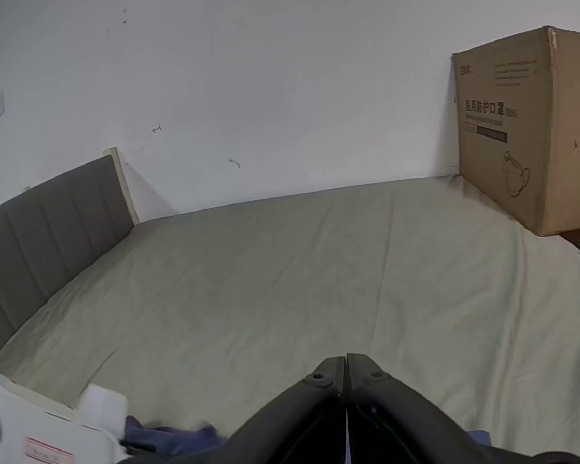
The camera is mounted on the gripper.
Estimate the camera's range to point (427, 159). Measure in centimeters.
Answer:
106.0 centimeters or so.
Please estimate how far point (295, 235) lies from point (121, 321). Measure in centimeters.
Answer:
49.7 centimeters
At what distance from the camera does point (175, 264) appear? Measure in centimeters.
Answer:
Estimated at 81.2 centimeters.
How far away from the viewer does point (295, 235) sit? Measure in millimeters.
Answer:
Somewhere near 807 millimeters.
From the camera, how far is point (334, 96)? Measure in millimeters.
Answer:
Approximately 1025 millimeters.
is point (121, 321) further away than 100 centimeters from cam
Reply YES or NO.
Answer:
NO
